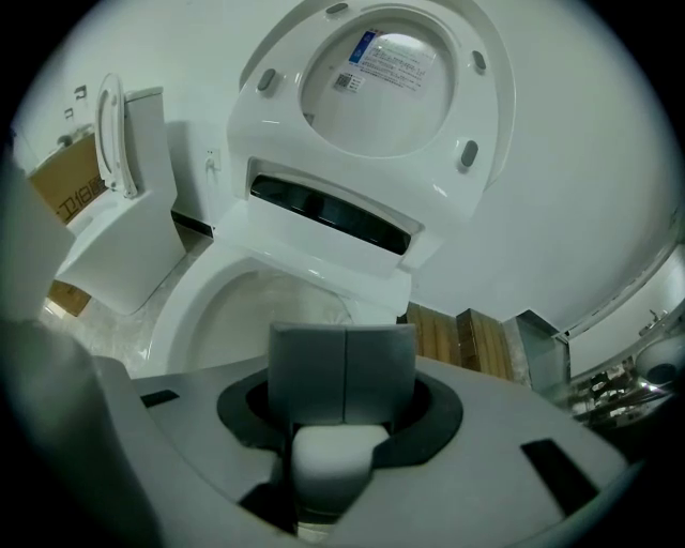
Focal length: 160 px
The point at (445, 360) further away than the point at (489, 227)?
Yes
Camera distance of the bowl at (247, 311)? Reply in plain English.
The bowl at (247, 311) has a depth from the camera of 36.0 cm.
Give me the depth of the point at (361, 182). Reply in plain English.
The point at (361, 182) sits 21.1 cm from the camera.
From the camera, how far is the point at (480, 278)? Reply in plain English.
The z-distance from the camera to the point at (480, 278) is 56.4 cm.
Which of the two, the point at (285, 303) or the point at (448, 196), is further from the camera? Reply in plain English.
Between the point at (285, 303) and the point at (448, 196), the object deeper in the scene is the point at (285, 303).
